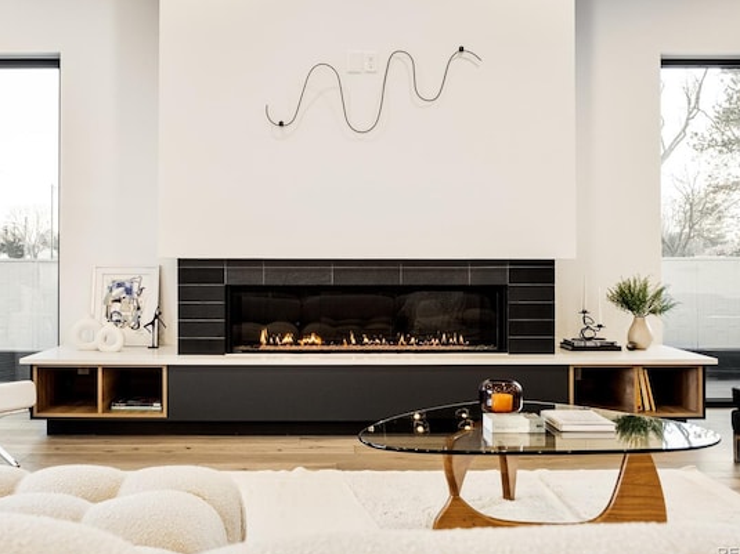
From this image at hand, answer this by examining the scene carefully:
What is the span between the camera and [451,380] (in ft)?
14.0

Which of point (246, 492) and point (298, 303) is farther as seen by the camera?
point (298, 303)

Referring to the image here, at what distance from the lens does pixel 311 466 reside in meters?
3.63

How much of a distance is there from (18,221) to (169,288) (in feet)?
3.95

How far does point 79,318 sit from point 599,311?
3450 mm

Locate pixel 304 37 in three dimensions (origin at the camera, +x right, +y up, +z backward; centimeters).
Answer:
(-39, 144, -442)

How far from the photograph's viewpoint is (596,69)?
4974mm

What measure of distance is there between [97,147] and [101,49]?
66 centimetres

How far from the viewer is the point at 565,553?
0.64 m

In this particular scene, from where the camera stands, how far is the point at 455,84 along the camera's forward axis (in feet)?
14.6

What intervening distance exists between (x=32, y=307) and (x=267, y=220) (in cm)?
189

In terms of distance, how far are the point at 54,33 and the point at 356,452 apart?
3.42 metres

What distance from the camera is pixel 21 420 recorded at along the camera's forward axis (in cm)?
473

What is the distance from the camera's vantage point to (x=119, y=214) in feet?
16.0

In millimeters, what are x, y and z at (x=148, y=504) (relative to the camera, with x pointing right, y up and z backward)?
(-460, -474, -1527)

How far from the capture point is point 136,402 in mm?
4315

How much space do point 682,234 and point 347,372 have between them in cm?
263

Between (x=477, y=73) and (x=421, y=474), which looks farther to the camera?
(x=477, y=73)

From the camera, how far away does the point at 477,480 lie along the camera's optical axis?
3.30m

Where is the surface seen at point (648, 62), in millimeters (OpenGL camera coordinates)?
(1883, 1452, -4981)

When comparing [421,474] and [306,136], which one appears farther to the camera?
[306,136]
